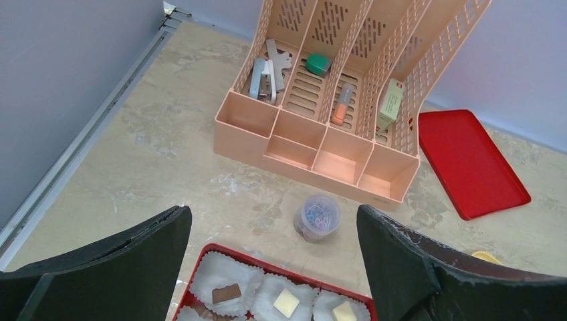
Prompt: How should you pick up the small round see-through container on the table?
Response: Grip it gently around its sides and keep it upright, in case its contents can spill.

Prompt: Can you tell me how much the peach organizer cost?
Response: No, I can't tell its price from a photo.

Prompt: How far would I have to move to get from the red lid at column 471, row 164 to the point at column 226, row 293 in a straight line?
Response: Around 562 millimeters

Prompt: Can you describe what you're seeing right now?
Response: Between my two dark gripper fingers I see a pale tabletop with a peach compartmented organizer holding a few small items, a red tray-like piece to its right, a small round clear container, and a red-rimmed tray at the bottom with brown and cream pieces on white wrapping.

